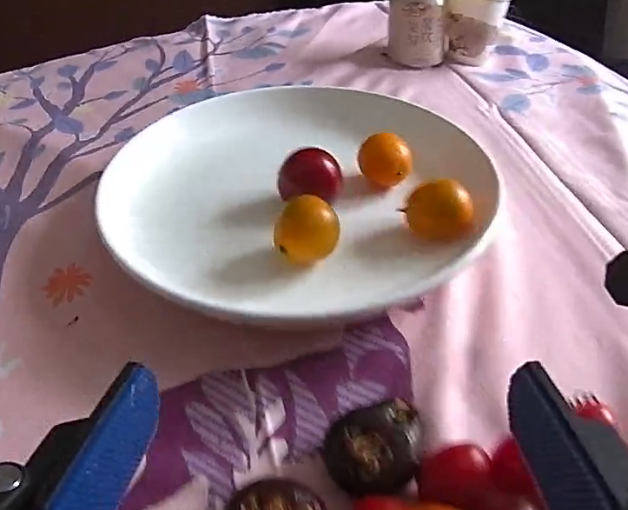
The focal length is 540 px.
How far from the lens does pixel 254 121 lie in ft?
1.377

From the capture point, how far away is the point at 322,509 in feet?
0.627

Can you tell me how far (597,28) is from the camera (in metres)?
1.403

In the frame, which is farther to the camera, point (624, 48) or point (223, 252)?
point (624, 48)

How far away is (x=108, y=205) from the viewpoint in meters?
0.310

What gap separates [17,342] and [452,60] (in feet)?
1.682

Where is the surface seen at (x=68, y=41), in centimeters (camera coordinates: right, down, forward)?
(-57.0, -48.4, 106.7)

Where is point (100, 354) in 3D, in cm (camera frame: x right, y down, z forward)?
(-11.5, 5.4, 26.8)

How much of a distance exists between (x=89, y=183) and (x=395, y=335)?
0.262 metres

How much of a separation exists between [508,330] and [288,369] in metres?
0.120

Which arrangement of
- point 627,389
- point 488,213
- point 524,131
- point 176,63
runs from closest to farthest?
point 627,389 → point 488,213 → point 524,131 → point 176,63

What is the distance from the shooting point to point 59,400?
0.805 feet

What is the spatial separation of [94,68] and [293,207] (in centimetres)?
41.3

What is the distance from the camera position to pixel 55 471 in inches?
3.06

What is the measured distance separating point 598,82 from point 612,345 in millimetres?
361

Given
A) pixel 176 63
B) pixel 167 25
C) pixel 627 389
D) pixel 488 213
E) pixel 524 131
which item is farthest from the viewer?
pixel 167 25

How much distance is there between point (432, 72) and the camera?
21.34 inches

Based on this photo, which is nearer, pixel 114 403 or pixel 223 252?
pixel 114 403

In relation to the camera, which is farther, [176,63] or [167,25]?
[167,25]

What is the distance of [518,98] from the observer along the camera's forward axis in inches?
19.01

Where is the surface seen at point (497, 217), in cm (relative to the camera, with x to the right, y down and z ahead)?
(10.4, -2.1, 29.0)

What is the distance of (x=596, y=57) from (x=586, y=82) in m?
1.223

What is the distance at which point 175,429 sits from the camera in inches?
9.35
